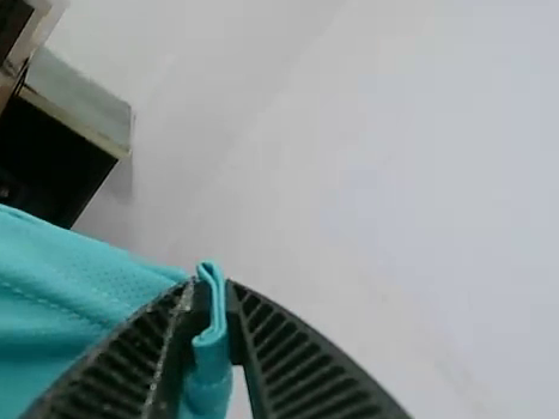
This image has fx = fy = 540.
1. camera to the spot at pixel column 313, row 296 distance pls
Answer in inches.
Approx. 33.6 inches.
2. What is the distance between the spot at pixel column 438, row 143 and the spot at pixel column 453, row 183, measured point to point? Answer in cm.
Approx. 7.3 centimetres.
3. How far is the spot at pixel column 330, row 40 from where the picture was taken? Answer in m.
Approx. 1.064 metres.
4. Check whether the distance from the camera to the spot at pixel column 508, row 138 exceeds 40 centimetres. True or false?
True.
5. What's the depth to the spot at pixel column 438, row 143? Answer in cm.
Approx. 76.6 centimetres.
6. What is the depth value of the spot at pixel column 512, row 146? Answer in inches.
Approx. 26.4 inches.
